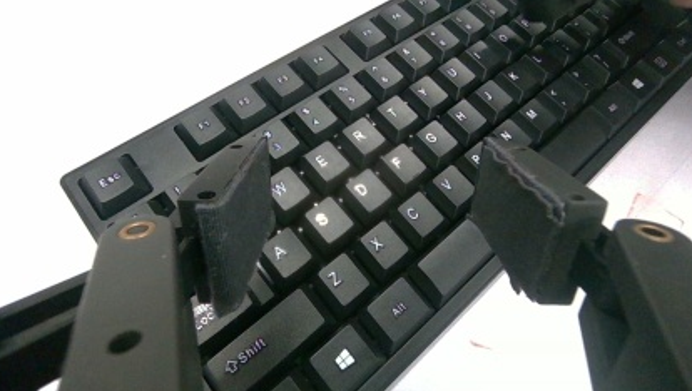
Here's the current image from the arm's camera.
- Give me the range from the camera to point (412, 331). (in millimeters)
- It's 119 mm away.
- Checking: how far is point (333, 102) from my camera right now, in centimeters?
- Looks like 15 cm.
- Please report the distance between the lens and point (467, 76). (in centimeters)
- It's roughly 16 cm from the lens.
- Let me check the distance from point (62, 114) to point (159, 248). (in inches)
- I get 5 in.
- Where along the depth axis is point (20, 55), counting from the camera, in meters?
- 0.17 m, roughly.
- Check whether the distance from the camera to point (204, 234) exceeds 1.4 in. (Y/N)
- Y
